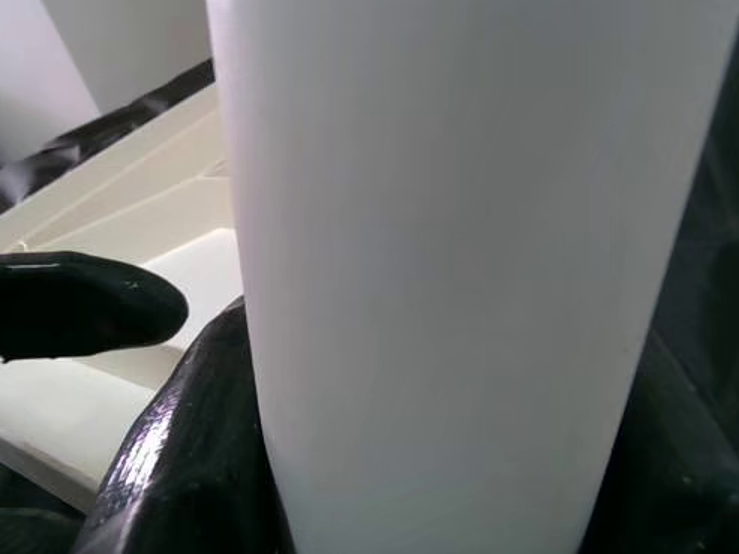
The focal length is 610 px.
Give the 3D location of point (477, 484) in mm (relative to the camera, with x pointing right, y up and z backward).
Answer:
(10, -18, -55)

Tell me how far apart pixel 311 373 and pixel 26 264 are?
0.426ft

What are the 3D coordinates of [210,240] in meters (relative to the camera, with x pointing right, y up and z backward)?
(-0.087, 0.020, -0.327)

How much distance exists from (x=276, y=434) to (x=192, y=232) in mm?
294

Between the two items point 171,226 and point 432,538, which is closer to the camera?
point 432,538

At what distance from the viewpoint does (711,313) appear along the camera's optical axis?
0.203 m

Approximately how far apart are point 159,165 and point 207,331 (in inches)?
13.18

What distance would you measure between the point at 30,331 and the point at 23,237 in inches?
7.81

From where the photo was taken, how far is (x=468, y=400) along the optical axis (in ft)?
0.172

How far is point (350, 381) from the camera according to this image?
53mm

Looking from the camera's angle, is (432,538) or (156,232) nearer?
(432,538)

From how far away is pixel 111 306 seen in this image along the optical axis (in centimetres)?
15.7

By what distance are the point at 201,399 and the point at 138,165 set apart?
0.343 m

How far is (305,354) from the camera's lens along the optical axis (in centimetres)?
5.4

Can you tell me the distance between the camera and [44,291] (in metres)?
0.154

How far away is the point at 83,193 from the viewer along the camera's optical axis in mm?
348

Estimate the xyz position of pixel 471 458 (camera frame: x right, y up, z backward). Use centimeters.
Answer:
(0.9, -1.6, -5.4)

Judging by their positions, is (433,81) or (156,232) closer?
(433,81)

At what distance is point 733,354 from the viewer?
7.35 inches

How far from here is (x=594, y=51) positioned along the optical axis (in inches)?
1.79

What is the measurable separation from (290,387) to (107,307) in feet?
0.387
